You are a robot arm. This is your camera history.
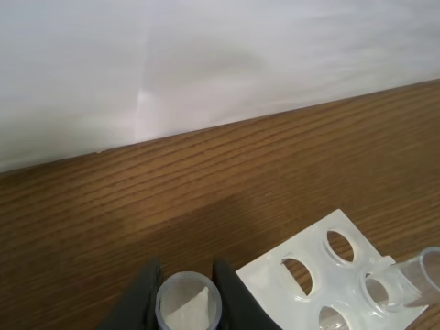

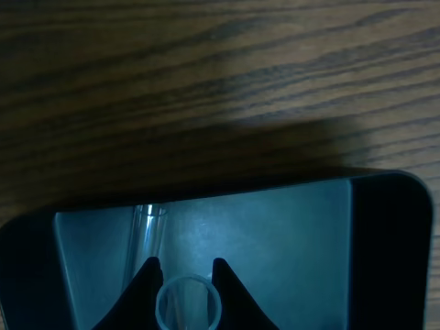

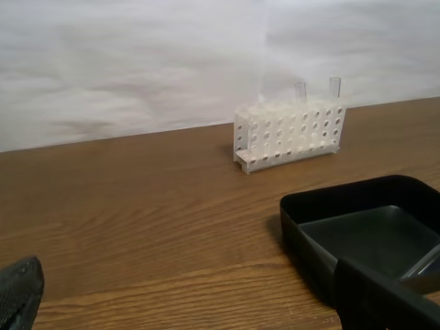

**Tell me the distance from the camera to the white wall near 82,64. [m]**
0.524

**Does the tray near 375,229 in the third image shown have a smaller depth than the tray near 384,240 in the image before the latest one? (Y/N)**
N

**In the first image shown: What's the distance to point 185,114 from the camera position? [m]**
0.267

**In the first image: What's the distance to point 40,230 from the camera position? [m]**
0.197

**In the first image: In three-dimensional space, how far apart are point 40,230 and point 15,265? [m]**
0.027

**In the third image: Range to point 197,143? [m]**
0.584

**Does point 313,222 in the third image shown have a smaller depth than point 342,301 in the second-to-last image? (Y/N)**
N

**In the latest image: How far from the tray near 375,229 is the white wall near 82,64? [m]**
0.534

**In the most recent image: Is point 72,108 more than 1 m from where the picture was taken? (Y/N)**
N

